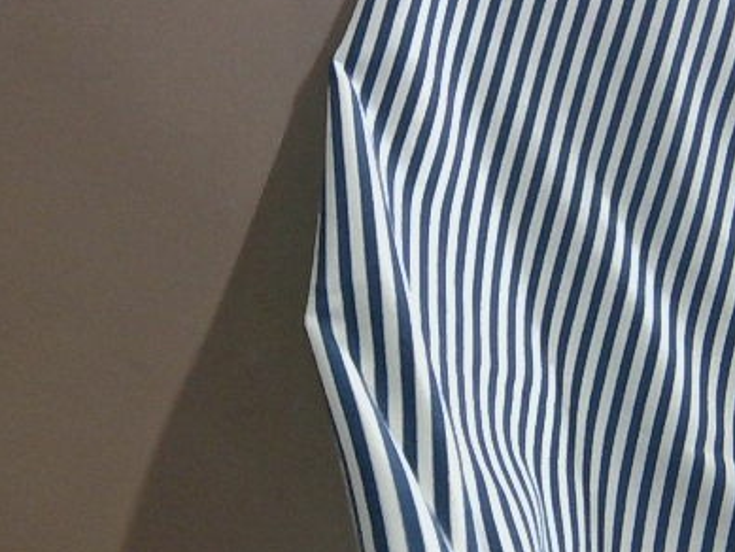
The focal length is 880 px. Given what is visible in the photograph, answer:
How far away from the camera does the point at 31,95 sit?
9.46 inches

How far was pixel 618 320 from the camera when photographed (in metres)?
0.257

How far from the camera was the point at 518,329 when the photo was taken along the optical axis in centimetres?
25.4

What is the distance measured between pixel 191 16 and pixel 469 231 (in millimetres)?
97

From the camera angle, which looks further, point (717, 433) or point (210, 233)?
point (717, 433)

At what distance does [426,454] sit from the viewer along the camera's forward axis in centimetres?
20.0

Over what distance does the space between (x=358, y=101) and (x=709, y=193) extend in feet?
0.363

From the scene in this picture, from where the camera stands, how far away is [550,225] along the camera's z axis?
0.255 meters

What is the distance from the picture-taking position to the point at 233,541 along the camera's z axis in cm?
24.4

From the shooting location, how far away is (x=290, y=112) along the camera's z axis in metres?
0.245

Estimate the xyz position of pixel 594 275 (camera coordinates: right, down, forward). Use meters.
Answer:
(0.067, 0.000, 0.255)

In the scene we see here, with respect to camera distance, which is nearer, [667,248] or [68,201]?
[68,201]

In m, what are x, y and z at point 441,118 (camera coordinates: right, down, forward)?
(0.021, -0.045, 0.247)

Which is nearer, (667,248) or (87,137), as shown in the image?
(87,137)

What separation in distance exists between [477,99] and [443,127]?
1.4cm

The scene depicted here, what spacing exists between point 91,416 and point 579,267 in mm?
142

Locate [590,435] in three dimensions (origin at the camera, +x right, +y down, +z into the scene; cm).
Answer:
(6.6, 4.7, 25.7)

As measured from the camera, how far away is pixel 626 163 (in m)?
0.260

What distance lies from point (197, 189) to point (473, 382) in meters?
0.093

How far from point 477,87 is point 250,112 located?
6.5 centimetres

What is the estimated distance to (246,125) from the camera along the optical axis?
0.244m
